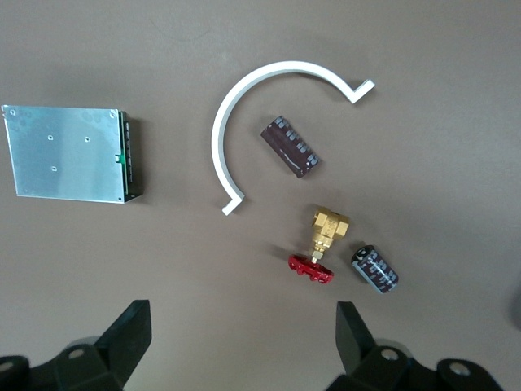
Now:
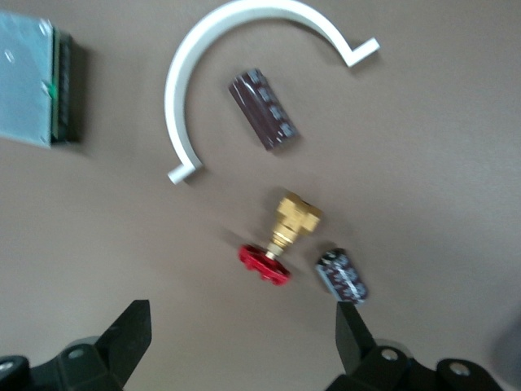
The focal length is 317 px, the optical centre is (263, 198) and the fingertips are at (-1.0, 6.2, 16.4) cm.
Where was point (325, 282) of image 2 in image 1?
[362, 274]
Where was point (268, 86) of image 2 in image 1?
[291, 127]
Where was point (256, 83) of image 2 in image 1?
[282, 127]
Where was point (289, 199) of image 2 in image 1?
[322, 213]
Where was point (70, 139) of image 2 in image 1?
[135, 193]
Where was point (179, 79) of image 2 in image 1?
[220, 133]
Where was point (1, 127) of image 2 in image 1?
[83, 194]
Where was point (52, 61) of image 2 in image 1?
[120, 137]
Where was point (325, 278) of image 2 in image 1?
[361, 271]
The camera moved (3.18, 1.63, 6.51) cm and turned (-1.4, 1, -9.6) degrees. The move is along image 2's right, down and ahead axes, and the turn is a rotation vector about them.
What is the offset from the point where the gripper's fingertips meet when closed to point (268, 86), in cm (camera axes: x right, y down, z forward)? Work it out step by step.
Match in image 1: (291, 127)
Lens distortion: small
Corrected for the turn = (291, 127) rotated by (1.4, -1, 9.6) degrees = (298, 124)
Shift in y = 124 - 86 = 38 px
Pixels from centre = 124 - 198 = -74 px
Depth = (focal length * move down - pixels from centre * move ahead) / shift = (317 * 1.63 - (-74) * 6.51) / 38 = (516.71 - (-481.74)) / 38 = 998.45 / 38 = 26.3 cm
Right of the camera = (x - centre x) * depth / focal length = (268 - 263) * 26.3 / 317 = 0.4 cm
Down from the camera = (y - centre y) * depth / focal length = (86 - 198) * 26.3 / 317 = -9.3 cm
Offset = (right, down, depth) - fingertips = (0.4, -9.3, 26.3) - (-1.0, 6.2, 16.4) = (1.4, -15.5, 9.9) cm
Would the fingertips close on that exact spot? no
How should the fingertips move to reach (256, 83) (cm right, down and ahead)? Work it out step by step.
Match in image 1: (282, 127)
Lens distortion: small
Corrected for the turn = (282, 127) rotated by (1.4, -1, 9.6) degrees = (289, 123)
Shift in y = 123 - 83 = 40 px
Pixels from centre = 123 - 198 = -75 px
Depth = (focal length * move down - pixels from centre * move ahead) / shift = (317 * 1.63 - (-75) * 6.51) / 40 = (516.71 - (-488.25)) / 40 = 1004.96 / 40 = 25.1 cm
Right of the camera = (x - centre x) * depth / focal length = (256 - 263) * 25.1 / 317 = -0.6 cm
Down from the camera = (y - centre y) * depth / focal length = (83 - 198) * 25.1 / 317 = -9.1 cm
Offset = (right, down, depth) - fingertips = (-0.6, -9.1, 25.1) - (-1.0, 6.2, 16.4) = (0.4, -15.3, 8.7) cm
Would the fingertips close on that exact spot? no
